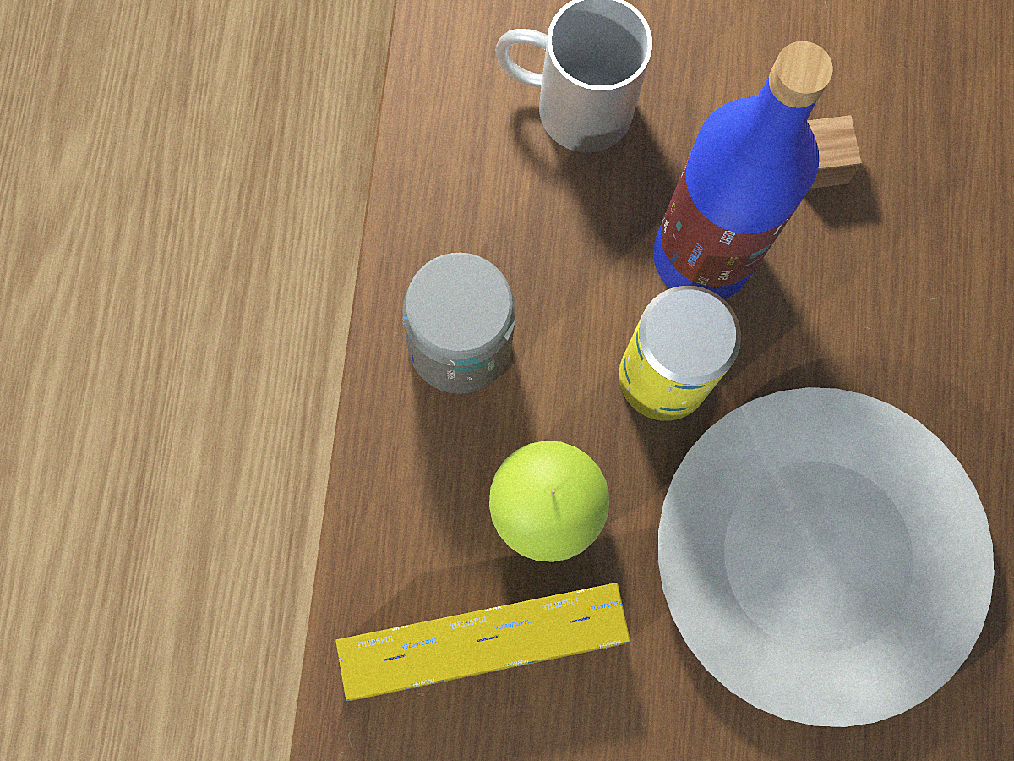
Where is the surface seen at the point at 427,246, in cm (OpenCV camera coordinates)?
(-5.9, -9.9, 98.1)

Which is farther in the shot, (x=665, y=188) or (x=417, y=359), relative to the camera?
(x=665, y=188)

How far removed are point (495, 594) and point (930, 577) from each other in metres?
0.305

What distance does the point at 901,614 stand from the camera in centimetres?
92.4

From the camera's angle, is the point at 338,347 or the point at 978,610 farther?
the point at 338,347

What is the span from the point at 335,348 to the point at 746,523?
0.968 m

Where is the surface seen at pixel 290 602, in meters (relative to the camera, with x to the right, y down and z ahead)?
(-0.282, 0.289, 1.723)

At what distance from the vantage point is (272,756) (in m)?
1.677

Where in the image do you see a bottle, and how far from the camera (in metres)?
[744, 177], 0.777 metres

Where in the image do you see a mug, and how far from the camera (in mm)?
(590, 57), 1001 mm

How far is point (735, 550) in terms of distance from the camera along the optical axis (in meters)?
0.931

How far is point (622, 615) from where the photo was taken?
0.877 metres

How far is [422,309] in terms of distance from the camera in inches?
33.76

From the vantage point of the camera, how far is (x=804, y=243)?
99.1 centimetres

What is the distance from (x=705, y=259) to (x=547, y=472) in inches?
7.04

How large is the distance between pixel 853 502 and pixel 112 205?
1247mm

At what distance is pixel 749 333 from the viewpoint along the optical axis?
97.3 cm

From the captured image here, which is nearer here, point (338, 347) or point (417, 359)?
point (417, 359)

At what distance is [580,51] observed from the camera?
98.9cm
